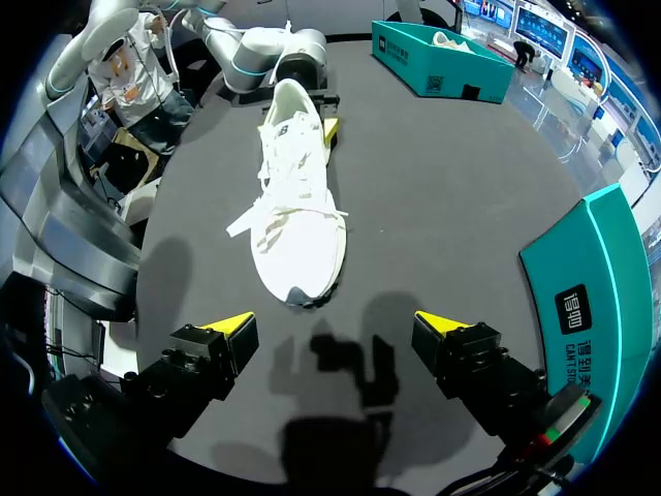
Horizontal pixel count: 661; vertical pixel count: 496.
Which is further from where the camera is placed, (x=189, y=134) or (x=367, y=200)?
(x=189, y=134)

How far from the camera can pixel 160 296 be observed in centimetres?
25.0

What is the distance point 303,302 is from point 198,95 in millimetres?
2879

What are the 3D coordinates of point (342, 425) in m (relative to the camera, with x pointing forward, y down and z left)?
(0.171, 0.202, -0.008)

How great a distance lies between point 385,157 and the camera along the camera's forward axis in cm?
32.2

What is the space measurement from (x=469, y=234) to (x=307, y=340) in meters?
0.243

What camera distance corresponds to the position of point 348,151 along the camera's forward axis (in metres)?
0.334

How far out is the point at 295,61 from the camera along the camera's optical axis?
25.8 cm

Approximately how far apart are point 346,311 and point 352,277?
0.040 m

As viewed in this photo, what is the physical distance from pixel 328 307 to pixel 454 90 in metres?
0.549

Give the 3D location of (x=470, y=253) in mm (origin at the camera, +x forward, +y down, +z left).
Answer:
(242, 21, -174)

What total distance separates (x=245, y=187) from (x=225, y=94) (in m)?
0.464

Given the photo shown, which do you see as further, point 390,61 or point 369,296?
point 390,61

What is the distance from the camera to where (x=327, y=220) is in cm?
21.7

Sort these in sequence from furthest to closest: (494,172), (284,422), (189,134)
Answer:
(189,134) > (494,172) > (284,422)

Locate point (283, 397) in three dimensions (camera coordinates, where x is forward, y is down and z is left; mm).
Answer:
(190, 176, 57)

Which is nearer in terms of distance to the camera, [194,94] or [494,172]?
[494,172]

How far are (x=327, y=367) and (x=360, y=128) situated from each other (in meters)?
0.373

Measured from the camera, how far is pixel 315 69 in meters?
0.279

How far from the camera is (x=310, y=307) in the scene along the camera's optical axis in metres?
0.235

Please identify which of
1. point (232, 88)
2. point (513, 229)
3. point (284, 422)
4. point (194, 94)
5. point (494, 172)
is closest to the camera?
point (284, 422)

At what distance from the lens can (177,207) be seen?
32.3 cm

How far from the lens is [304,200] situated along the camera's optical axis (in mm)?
223
